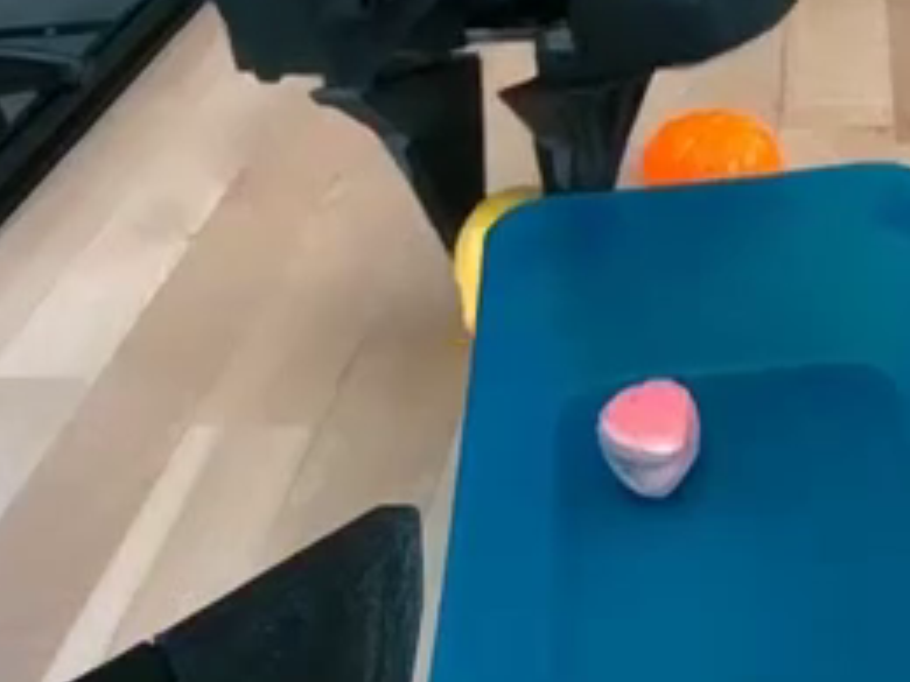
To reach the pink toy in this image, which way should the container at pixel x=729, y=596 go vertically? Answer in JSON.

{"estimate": "up"}

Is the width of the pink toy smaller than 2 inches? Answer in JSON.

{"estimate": true}

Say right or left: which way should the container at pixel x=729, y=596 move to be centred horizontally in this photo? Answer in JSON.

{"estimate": "left"}

